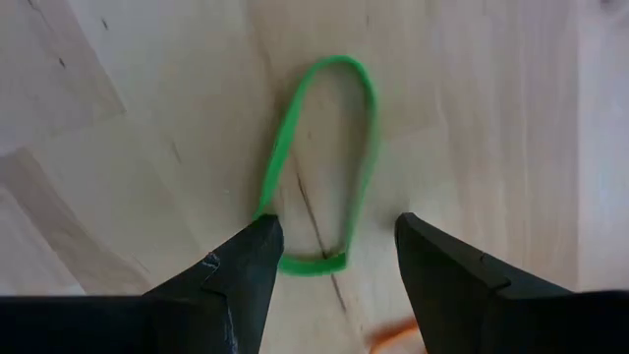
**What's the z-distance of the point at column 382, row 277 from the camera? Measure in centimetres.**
12.0 cm

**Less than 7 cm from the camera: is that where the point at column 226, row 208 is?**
No

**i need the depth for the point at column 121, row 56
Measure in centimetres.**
8.7 cm

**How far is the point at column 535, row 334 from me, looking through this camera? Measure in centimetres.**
5.0 cm

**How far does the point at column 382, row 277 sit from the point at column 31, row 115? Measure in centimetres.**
12.4 cm

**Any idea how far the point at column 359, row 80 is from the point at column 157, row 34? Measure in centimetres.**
5.7 cm

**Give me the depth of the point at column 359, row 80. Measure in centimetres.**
9.4 cm

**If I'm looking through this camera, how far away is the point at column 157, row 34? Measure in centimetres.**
8.6 cm

